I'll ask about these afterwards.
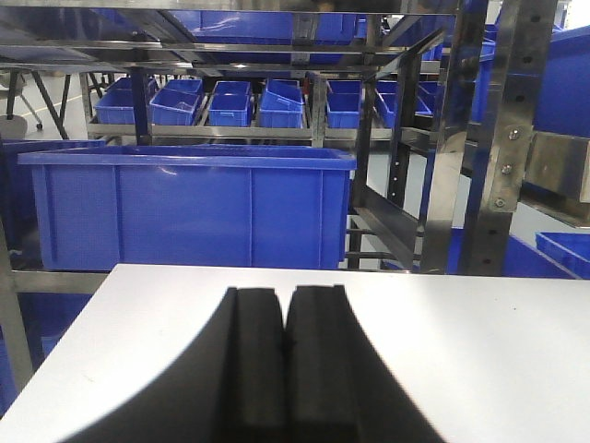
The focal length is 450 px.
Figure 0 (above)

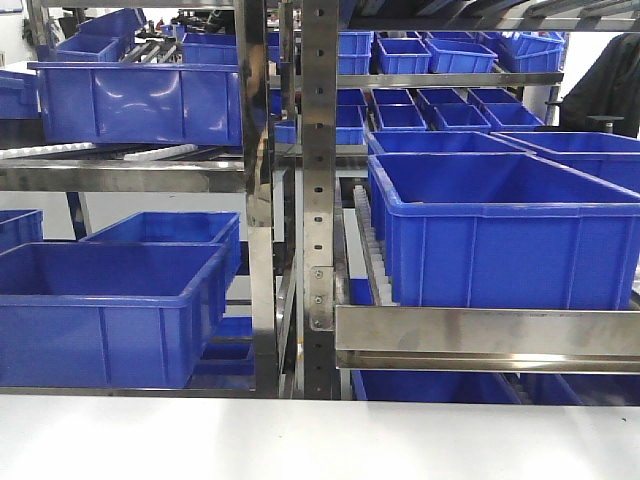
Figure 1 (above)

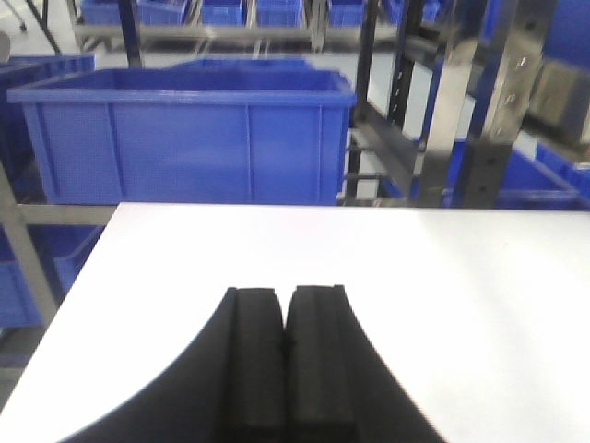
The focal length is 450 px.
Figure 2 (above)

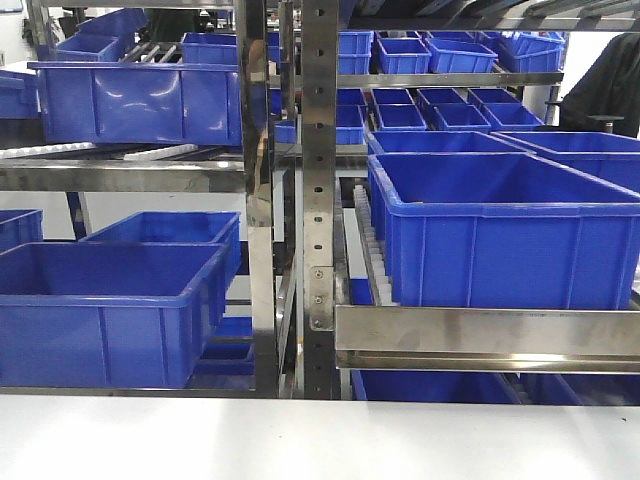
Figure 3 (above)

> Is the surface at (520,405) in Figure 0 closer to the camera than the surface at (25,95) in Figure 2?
yes
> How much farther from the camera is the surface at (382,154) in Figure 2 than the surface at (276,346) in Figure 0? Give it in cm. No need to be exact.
94 cm
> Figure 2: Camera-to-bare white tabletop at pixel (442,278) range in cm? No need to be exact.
48 cm
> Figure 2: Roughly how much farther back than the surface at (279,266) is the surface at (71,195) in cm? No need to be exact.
18 cm
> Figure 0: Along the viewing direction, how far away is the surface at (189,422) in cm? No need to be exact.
6 cm
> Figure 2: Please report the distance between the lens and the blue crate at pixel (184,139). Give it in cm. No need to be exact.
63 cm
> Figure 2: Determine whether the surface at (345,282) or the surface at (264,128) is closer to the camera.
the surface at (345,282)
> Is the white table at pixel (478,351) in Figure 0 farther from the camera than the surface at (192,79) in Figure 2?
no
